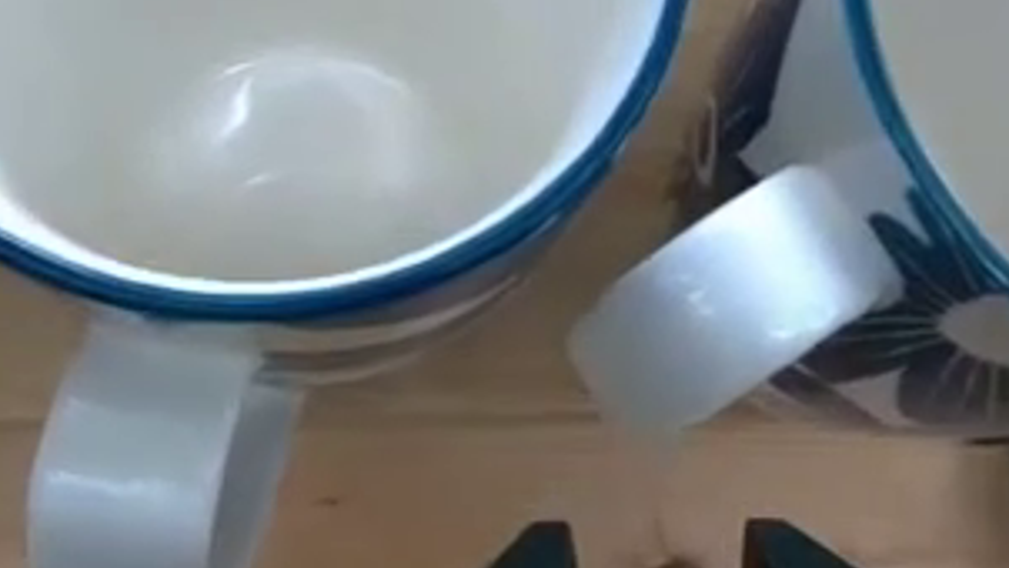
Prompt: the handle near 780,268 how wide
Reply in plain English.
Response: Around 1.8 centimetres across.

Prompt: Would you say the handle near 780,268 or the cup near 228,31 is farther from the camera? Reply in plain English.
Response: I'd go with the cup.

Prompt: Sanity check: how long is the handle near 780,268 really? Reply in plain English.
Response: Somewhere around 3.4 centimetres.

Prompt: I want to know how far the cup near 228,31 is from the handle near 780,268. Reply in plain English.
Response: They're about 11.4 centimetres apart.

